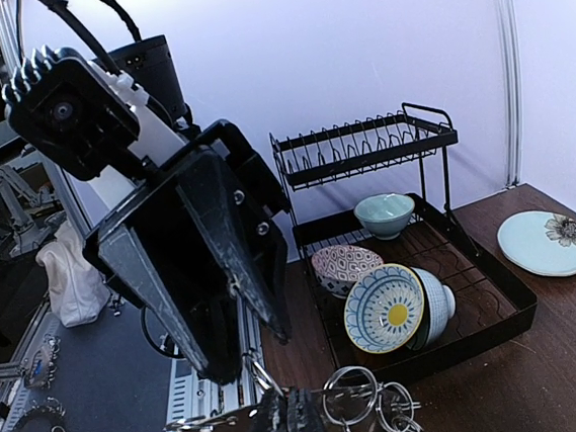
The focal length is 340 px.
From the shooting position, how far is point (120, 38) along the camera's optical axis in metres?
0.51

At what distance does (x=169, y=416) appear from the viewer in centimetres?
41.6

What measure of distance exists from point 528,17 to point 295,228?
2.301 feet

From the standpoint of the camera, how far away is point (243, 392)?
17.23 inches

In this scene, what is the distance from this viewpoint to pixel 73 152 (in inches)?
4.46

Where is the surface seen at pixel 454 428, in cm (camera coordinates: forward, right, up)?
(31.5, 19.4, -24.7)

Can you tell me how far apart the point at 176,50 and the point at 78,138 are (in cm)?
51.8

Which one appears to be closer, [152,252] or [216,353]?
[216,353]

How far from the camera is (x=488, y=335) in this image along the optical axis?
0.35 meters

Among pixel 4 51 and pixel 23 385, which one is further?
pixel 23 385

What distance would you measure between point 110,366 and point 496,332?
61.2cm

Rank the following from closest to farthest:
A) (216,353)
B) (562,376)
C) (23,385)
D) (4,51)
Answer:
(216,353) → (562,376) → (4,51) → (23,385)

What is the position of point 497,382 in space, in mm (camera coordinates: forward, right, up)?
(345, 267, -211)

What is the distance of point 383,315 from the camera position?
0.47 metres

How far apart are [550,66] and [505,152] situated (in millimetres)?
264

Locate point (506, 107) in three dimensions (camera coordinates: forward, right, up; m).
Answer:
(0.696, 0.535, 0.264)

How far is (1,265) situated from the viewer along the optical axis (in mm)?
3003

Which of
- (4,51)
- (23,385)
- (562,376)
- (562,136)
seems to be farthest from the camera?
(562,136)

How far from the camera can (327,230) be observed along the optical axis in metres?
0.71

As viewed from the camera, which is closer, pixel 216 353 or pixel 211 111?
pixel 216 353

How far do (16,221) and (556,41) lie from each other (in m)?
1.68

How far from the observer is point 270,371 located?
463mm

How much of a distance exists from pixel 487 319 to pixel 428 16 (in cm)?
57.7
